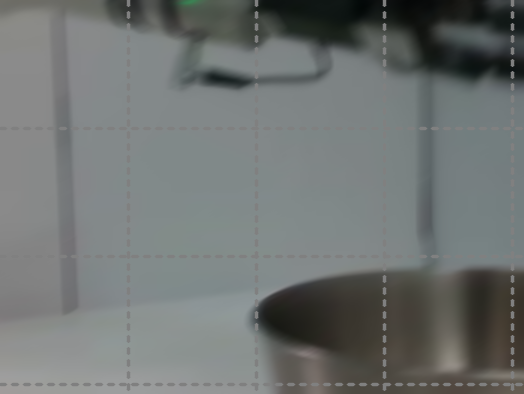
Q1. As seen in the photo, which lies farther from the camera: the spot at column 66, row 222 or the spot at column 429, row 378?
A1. The spot at column 66, row 222 lies farther out.

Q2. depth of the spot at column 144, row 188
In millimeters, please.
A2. Depth: 890mm.

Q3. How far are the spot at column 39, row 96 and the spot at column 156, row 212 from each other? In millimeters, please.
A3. Looks like 160mm.

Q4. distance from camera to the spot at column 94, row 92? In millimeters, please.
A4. Maybe 862mm.

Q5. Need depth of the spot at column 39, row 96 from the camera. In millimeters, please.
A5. It's roughly 844mm from the lens.

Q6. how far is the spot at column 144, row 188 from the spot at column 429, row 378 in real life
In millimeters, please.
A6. Around 558mm, point to point.

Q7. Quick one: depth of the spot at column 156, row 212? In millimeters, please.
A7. Roughly 897mm.

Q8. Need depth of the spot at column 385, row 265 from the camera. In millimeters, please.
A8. The depth is 1005mm.

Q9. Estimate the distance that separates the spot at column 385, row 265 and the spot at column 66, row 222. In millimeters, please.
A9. I get 359mm.

